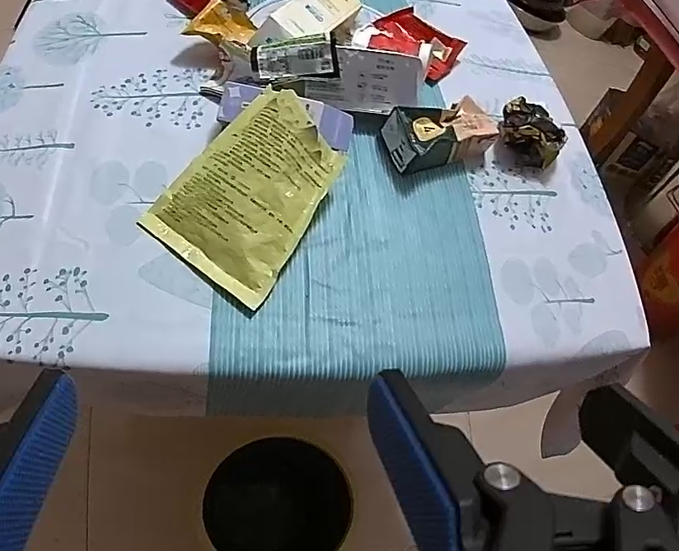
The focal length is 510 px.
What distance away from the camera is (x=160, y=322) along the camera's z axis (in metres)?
0.322

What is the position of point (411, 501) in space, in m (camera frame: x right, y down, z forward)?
(0.016, 0.044, 0.093)

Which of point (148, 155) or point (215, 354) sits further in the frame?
point (148, 155)

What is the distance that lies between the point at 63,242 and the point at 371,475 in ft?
2.554

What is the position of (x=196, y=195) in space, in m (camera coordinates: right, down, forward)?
(-0.102, -0.058, 0.351)

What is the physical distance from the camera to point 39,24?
0.422 m

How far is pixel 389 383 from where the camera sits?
4.43 inches

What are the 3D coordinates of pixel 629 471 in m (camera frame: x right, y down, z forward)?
(0.070, 0.045, 0.099)

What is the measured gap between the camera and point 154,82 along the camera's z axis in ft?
1.353

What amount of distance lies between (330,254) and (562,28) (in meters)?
2.160

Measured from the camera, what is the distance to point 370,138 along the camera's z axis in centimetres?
43.9

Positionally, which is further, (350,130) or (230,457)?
(230,457)

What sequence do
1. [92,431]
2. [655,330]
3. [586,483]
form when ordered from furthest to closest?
[655,330]
[586,483]
[92,431]

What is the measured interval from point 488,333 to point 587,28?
7.216ft

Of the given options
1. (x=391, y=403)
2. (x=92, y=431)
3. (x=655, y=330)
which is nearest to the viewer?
(x=391, y=403)

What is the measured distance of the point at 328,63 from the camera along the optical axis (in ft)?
1.333

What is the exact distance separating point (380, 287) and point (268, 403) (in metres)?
0.118

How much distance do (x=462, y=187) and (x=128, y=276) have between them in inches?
11.34

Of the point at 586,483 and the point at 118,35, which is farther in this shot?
the point at 586,483

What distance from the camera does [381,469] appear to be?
3.087 ft

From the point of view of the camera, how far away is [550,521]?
0.242ft

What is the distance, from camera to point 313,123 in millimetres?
365

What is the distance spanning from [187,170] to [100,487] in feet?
2.386
